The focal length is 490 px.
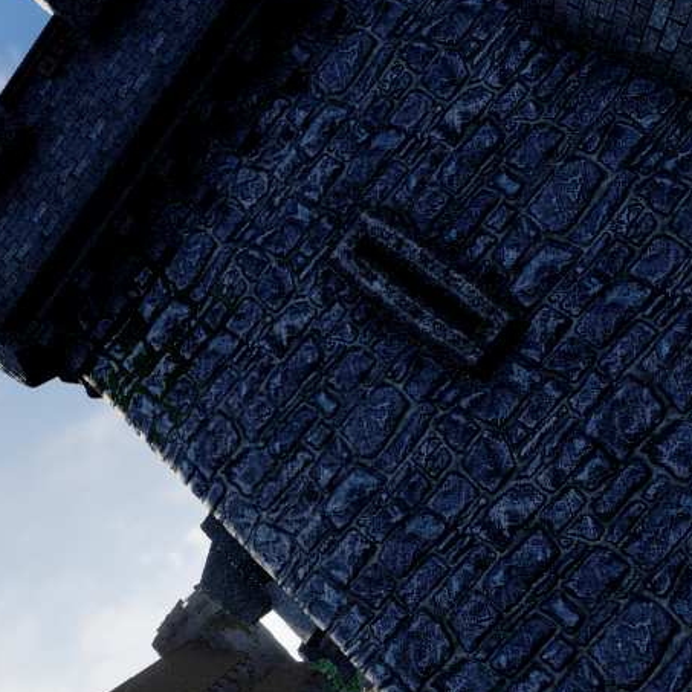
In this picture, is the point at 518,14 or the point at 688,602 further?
the point at 518,14

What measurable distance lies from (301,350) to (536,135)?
155 inches

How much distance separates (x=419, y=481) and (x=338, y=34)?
20.2 ft

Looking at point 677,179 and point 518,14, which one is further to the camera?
point 518,14

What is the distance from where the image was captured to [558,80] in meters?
5.89

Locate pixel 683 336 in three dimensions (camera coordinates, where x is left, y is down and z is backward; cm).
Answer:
(-363, -10, -499)

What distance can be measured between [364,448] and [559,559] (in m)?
2.53

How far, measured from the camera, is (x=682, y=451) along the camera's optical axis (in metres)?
4.83

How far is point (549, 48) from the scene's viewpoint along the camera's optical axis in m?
5.99

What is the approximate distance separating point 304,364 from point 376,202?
2.31 m

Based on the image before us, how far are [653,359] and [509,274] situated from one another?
183 centimetres

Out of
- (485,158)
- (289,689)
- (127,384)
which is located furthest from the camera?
(289,689)

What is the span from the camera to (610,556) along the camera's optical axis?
4.89m

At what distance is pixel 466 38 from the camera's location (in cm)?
638

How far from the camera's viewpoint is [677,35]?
4.85m

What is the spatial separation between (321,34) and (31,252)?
17.2ft

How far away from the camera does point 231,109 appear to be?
7450mm

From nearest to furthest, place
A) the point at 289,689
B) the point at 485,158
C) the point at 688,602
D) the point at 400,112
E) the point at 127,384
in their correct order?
the point at 688,602 → the point at 485,158 → the point at 400,112 → the point at 127,384 → the point at 289,689

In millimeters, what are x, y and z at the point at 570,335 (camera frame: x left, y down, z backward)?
(-2560, -117, -5382)

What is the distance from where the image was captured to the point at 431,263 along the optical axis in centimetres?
582

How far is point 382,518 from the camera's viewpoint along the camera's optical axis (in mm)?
5772

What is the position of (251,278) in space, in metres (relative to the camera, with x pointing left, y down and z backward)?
(1.28, -0.91, -6.90)

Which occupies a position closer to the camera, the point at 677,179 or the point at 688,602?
the point at 688,602
